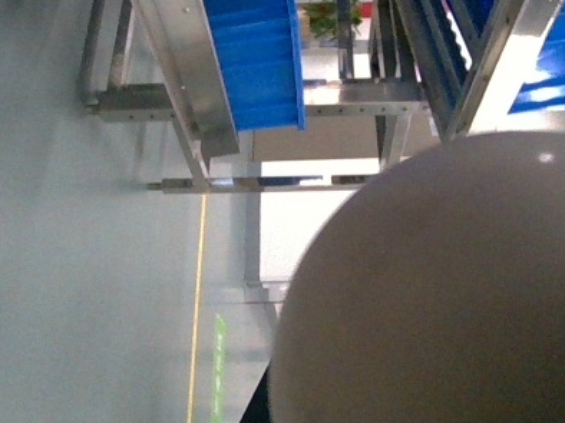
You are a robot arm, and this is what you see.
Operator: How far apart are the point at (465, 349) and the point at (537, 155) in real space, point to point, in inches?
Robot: 1.3 inches
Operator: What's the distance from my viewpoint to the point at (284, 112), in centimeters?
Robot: 121.4 centimeters
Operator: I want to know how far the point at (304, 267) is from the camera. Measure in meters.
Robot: 0.101 meters
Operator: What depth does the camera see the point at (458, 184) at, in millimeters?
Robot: 91 millimeters
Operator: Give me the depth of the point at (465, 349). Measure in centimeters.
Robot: 8.0 centimeters
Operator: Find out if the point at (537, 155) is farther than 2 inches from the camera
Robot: Yes
